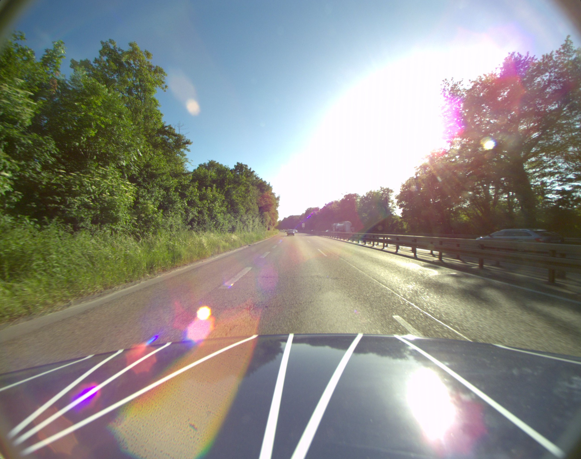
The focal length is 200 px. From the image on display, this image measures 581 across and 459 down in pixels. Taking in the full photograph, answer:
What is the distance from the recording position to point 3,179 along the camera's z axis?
5.77 meters

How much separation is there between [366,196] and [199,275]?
57971 mm

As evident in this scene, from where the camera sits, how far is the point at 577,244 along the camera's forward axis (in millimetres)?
10872

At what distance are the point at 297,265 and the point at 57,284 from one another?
24.1 ft

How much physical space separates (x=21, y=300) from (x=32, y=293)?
0.18 m

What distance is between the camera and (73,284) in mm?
4845

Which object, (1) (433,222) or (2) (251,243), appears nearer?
(2) (251,243)

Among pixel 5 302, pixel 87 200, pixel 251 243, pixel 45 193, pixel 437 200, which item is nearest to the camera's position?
pixel 5 302

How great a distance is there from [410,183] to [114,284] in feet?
158

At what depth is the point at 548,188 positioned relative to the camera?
1841 cm

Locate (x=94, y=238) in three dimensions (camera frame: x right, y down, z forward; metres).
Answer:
(-7.69, 0.28, 7.98)

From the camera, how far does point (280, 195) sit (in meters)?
64.7

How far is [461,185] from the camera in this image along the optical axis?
26003mm

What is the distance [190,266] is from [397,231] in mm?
45682

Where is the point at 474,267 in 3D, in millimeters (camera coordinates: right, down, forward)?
(7664, 1480, 8548)

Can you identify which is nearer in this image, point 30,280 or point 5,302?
point 5,302

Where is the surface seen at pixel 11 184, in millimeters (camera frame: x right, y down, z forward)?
(-8855, -1487, 6445)

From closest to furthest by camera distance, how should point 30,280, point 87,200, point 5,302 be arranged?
point 5,302 → point 30,280 → point 87,200

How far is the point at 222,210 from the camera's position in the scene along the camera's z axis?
22445 millimetres

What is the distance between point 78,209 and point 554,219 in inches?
1303

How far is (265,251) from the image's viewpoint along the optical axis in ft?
51.6

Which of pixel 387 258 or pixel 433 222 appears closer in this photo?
pixel 387 258

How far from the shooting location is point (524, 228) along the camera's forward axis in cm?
2020
